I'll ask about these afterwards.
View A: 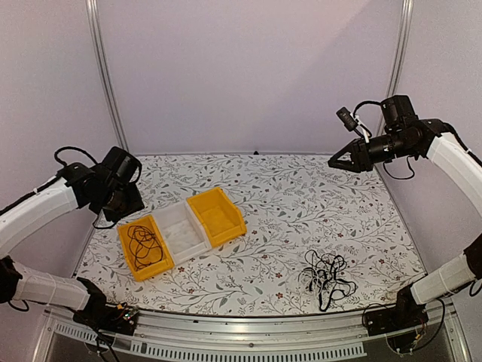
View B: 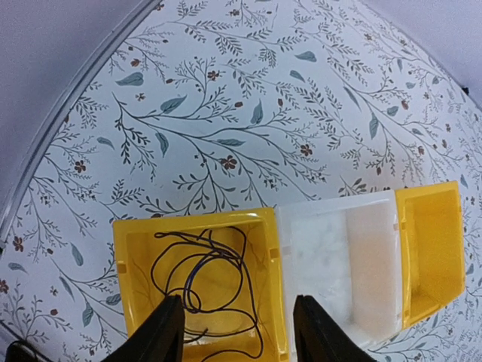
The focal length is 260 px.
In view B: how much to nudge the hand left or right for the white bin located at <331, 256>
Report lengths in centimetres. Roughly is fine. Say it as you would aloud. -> right ten centimetres
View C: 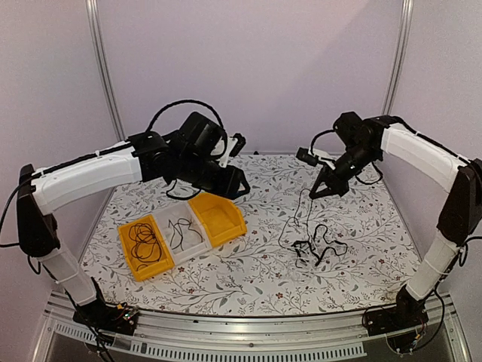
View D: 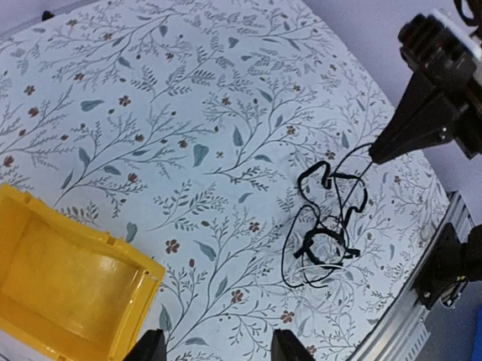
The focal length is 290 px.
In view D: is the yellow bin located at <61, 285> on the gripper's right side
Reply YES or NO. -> NO
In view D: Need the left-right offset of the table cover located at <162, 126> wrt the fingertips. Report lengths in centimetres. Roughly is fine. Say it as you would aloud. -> left seven centimetres
